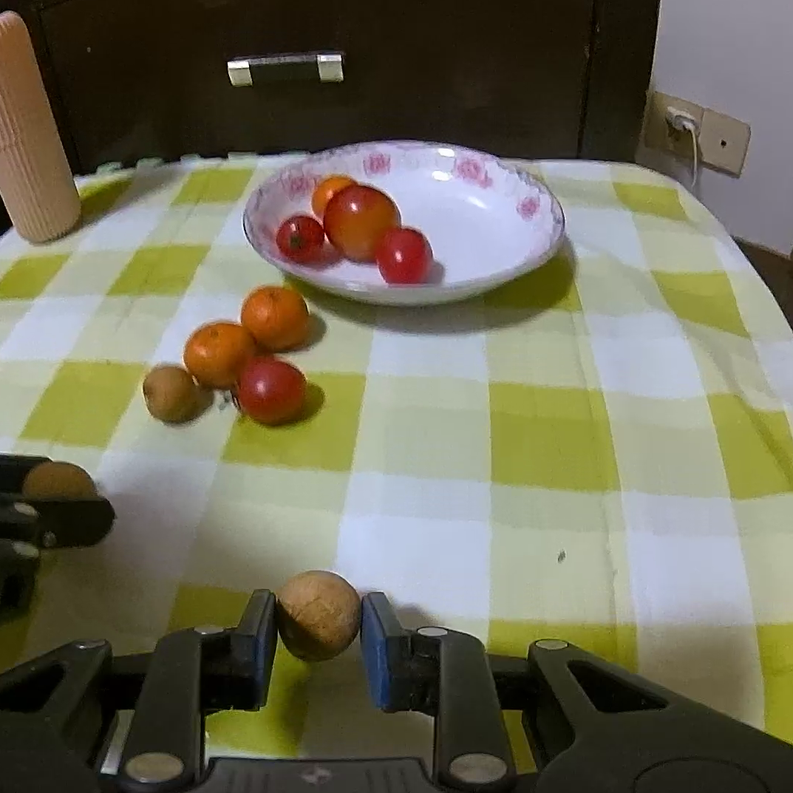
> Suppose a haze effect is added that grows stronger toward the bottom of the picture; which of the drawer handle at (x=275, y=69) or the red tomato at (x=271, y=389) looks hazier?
The red tomato
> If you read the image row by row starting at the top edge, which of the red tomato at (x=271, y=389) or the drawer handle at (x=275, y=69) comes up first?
The drawer handle
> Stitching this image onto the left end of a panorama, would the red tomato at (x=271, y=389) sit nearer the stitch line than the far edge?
No
